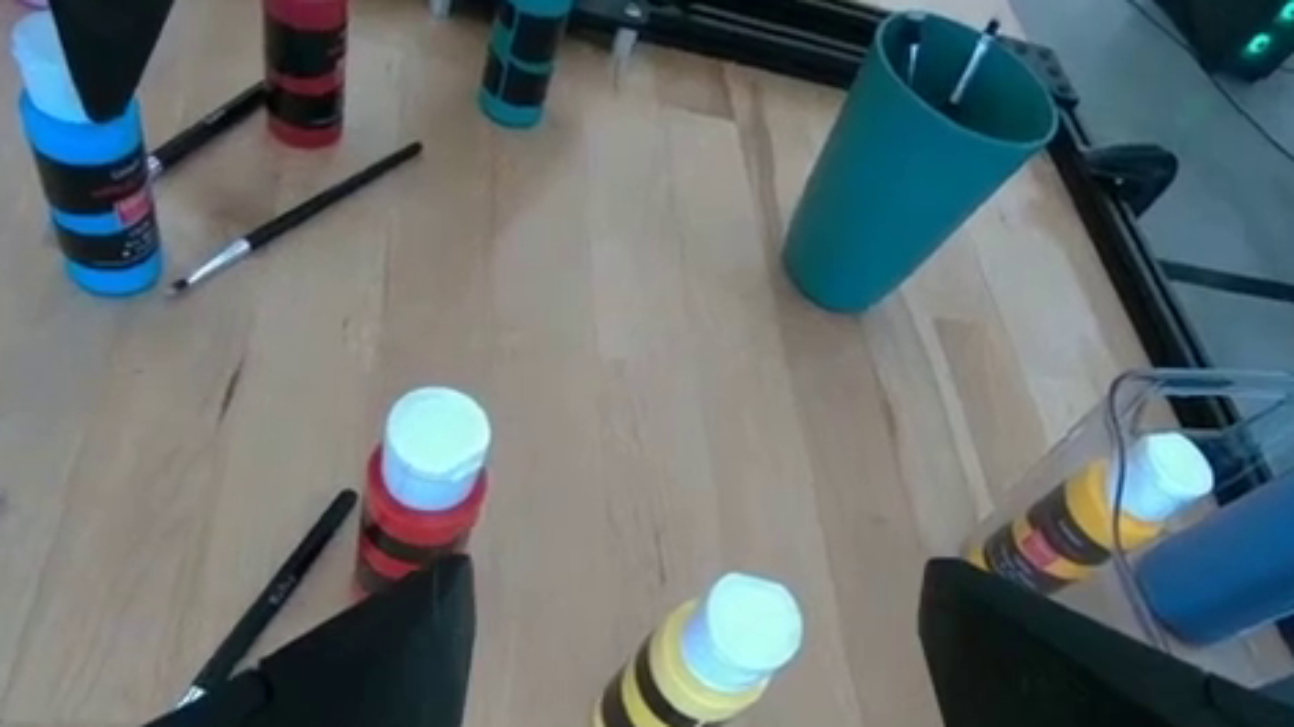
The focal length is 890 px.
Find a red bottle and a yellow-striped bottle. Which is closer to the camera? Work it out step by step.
Red bottle: pixel (319, 1), depth ~ 35.3 cm
Yellow-striped bottle: pixel (692, 681), depth ~ 24.0 cm
Depths: 24.0 < 35.3
Answer: yellow-striped bottle
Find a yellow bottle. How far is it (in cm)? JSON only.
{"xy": [1045, 550], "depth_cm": 34.6}
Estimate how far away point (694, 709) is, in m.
0.25
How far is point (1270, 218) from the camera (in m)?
2.51
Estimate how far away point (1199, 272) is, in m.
2.22
